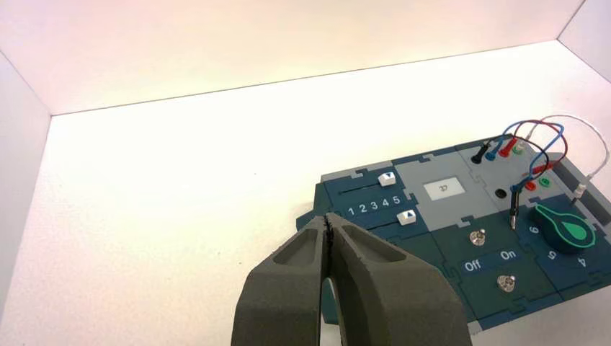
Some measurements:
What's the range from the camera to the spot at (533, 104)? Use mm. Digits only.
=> 611
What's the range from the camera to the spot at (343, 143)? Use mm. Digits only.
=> 541
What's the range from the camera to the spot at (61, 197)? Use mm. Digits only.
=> 472
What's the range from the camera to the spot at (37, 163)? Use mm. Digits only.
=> 499
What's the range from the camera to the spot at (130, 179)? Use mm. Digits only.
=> 493
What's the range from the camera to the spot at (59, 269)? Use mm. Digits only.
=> 411
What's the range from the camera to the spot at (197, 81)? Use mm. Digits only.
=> 584
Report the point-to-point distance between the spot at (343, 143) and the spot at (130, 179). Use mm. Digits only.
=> 353
